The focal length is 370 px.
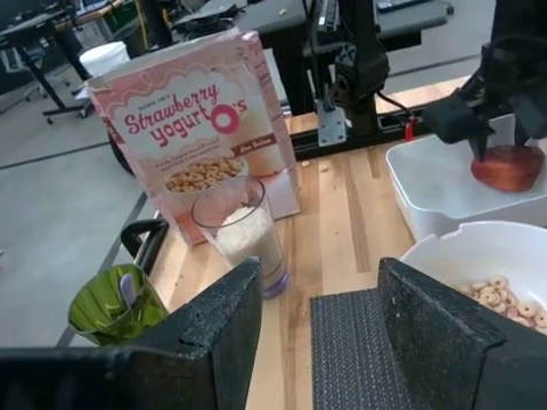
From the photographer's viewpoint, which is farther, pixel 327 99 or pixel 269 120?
pixel 327 99

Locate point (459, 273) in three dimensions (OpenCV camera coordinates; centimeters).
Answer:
(19.0, 7.0, 36.6)

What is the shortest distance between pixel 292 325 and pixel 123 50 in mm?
3745

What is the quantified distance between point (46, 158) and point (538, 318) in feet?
13.34

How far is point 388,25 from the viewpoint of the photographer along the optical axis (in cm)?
92.5

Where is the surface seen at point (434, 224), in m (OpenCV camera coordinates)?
(0.170, 0.021, 0.380)

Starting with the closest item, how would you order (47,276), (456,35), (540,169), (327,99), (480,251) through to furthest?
(480,251), (540,169), (327,99), (47,276), (456,35)

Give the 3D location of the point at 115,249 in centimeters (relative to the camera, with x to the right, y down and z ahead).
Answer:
(-90.3, 25.8, 214.2)

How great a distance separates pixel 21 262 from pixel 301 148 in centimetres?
238.5

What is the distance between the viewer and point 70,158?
337.4 cm

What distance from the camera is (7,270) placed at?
2336mm

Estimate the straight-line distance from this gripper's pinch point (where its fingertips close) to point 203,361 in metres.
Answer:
0.06

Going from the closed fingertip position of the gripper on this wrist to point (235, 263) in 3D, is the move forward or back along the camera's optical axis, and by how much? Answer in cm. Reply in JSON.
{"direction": "forward", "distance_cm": 31.2}

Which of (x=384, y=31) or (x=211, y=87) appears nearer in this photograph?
(x=211, y=87)

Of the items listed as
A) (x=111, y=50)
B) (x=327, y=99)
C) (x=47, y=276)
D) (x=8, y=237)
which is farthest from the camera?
(x=111, y=50)

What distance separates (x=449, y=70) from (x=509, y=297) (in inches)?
109.24

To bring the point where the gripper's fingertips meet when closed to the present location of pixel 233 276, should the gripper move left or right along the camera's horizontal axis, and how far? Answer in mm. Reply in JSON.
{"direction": "left", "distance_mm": 24}

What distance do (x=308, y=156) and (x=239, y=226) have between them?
1.045 feet

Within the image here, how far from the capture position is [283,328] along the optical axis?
0.43 m

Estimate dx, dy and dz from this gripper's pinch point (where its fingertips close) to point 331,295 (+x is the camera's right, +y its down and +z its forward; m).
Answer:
(0.056, 0.090, 0.337)

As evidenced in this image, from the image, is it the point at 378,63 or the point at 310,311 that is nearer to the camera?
the point at 310,311

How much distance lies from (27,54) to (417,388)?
16.525ft

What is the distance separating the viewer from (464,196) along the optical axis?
49.4 cm

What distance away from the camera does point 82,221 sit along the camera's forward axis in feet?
8.24

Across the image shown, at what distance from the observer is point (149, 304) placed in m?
0.40

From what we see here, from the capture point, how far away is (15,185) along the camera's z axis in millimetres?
3319

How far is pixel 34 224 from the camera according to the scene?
267.2 centimetres
